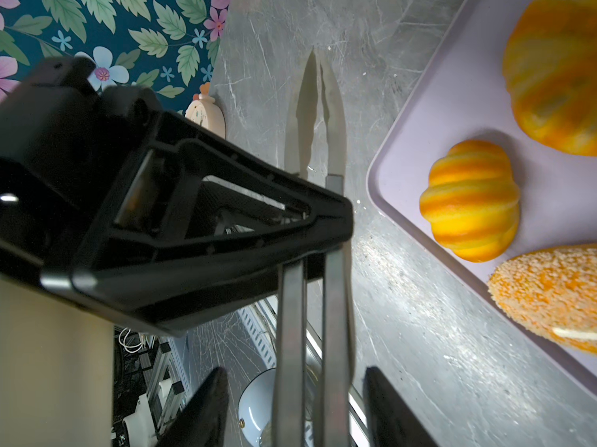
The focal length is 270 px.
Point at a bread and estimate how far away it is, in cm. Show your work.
Pixel: (576, 293)
Endpoints: (571, 246), (571, 346)
Apparent size = 346 - 246 = 100 px
True size ≈ 6.0 cm
Distance = focal length * true size / apparent size = 270 * 6.0 / 100 = 16.2 cm
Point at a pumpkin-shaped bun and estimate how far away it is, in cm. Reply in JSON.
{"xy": [471, 196], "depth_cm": 19.7}
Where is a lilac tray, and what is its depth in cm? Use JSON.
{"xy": [576, 189], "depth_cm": 19.0}
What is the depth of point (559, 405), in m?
0.204
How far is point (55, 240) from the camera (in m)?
0.078
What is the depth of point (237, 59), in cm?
49.8
